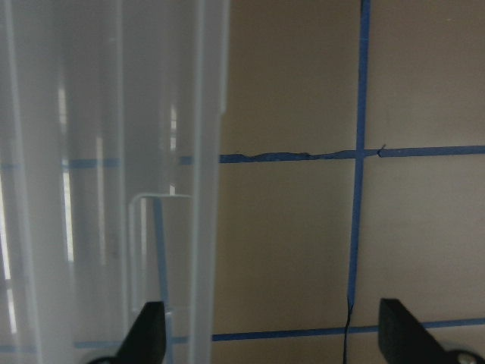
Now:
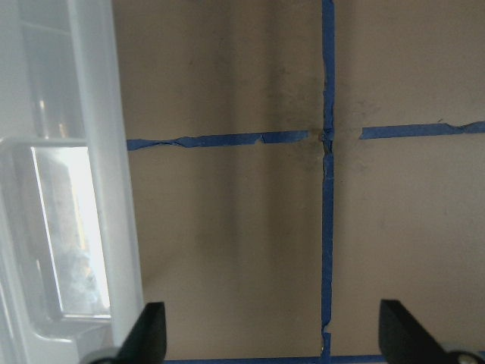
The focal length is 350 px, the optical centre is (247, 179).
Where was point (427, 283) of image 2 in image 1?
[243, 277]
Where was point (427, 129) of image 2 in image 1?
[229, 158]
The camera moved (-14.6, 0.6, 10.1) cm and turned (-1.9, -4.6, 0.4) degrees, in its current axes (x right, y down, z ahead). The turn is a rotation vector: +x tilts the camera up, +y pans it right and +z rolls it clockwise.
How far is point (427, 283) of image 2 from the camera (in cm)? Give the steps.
Same point in image 1: (243, 277)
Lens distortion: small
Corrected for the turn = (243, 277) rotated by (1.9, 4.6, -0.4) degrees = (272, 265)
Parallax in x = 272 − 427 = -155 px
Pixels from centre = 272 − 247 = 25 px
Depth = (focal length × move right − pixels from centre × move ahead) ÷ parallax = (350 × (-14.6) − 25 × 10.1) ÷ (-155) = (-5110 − 252.5) ÷ (-155) = -5362.5 ÷ (-155) = 34.6 cm
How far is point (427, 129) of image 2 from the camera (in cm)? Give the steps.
Same point in image 1: (229, 158)
Lens distortion: small
Corrected for the turn = (229, 158) rotated by (1.9, 4.6, -0.4) degrees = (257, 146)
Parallax in x = 257 − 427 = -170 px
Pixels from centre = 257 − 247 = 10 px
Depth = (focal length × move right − pixels from centre × move ahead) ÷ parallax = (350 × (-14.6) − 10 × 10.1) ÷ (-170) = (-5110 − 101) ÷ (-170) = -5211 ÷ (-170) = 30.7 cm
